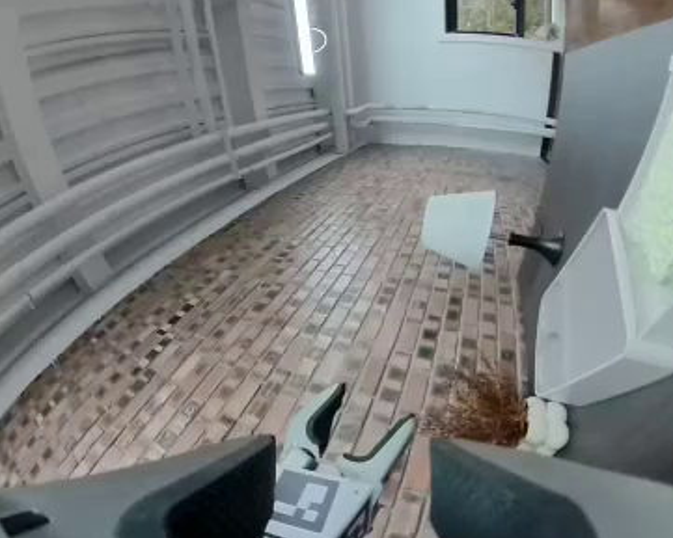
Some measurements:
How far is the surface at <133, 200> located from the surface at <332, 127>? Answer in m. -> 2.44
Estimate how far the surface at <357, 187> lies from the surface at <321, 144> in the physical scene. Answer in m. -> 1.51
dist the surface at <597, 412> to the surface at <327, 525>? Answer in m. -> 0.42
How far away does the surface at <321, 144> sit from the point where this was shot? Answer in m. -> 3.27
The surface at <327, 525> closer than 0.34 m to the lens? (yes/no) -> yes
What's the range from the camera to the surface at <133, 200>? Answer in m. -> 1.26
